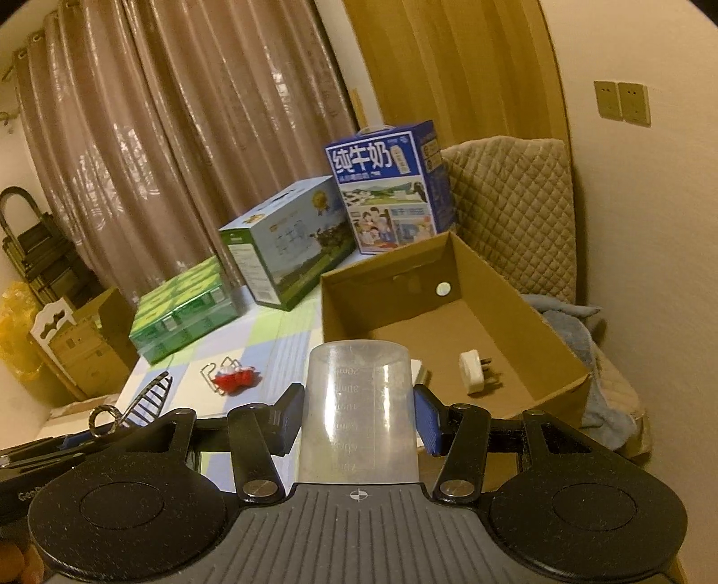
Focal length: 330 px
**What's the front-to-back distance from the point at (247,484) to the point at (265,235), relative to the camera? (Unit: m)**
Just about 0.572 m.

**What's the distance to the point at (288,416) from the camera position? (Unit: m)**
Maybe 0.108 m.

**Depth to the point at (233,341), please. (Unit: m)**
Somewhere near 0.680 m.

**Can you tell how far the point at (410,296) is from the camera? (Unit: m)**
Estimated at 0.541 m.

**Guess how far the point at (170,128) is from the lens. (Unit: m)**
Approximately 1.230 m.

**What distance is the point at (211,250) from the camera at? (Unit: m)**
1.638 m.

